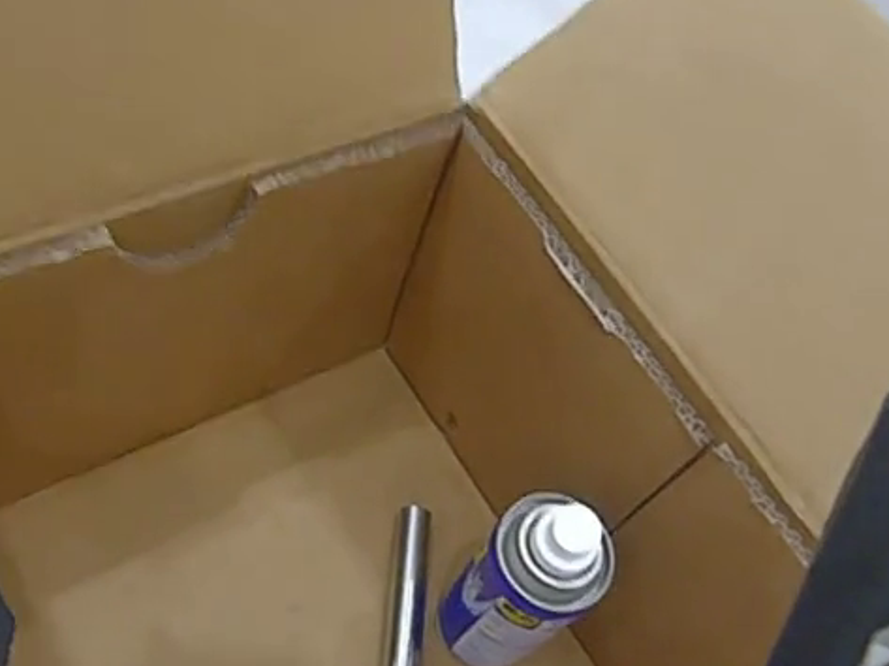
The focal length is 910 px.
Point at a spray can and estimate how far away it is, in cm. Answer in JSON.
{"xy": [530, 582], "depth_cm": 30.2}
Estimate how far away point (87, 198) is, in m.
0.270
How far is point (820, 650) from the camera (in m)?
0.089
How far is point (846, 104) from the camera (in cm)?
28.2
